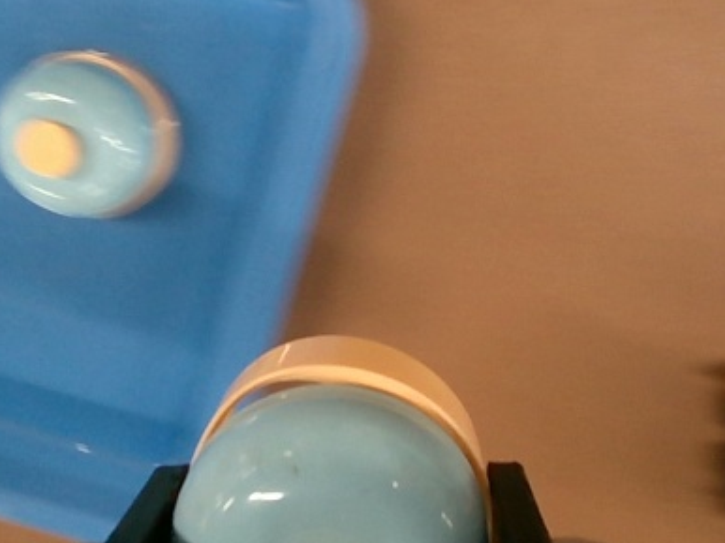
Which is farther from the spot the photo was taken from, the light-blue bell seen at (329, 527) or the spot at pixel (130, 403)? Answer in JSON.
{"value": "spot at pixel (130, 403)"}

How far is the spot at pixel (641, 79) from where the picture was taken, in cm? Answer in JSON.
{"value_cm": 27.4}

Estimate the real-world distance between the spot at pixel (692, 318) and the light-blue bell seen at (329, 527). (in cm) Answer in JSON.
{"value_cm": 23.5}

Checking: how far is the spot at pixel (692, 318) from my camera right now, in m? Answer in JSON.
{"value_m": 0.302}

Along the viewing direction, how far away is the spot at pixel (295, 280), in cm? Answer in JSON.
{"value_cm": 30.8}

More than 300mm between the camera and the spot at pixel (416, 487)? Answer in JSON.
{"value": false}

